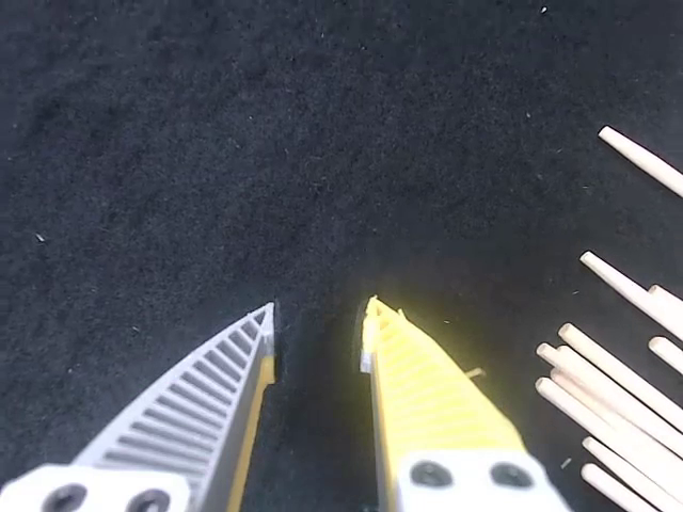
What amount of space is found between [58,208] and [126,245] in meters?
0.024

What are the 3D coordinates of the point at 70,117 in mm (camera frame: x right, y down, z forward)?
(-83, -42, 156)

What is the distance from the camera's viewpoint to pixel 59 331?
14.7 centimetres

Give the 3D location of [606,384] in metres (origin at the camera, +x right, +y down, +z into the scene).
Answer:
(0.090, 0.044, 0.158)

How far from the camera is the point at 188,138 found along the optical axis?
0.519ft

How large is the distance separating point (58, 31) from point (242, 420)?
14.0 cm

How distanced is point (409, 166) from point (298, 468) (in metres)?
0.102

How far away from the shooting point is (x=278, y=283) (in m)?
0.154

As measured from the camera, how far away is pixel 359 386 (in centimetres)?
15.2

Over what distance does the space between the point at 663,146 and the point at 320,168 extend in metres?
0.122

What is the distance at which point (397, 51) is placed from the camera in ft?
0.555

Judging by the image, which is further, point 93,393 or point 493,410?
point 93,393

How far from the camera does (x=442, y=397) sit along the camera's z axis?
9.4cm

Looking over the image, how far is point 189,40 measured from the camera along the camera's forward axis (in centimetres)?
16.3

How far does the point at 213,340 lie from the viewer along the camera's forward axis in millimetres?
117

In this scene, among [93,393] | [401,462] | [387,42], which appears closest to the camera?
[401,462]

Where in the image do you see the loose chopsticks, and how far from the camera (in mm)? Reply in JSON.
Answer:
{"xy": [614, 396], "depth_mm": 157}

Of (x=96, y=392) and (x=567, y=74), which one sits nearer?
(x=96, y=392)
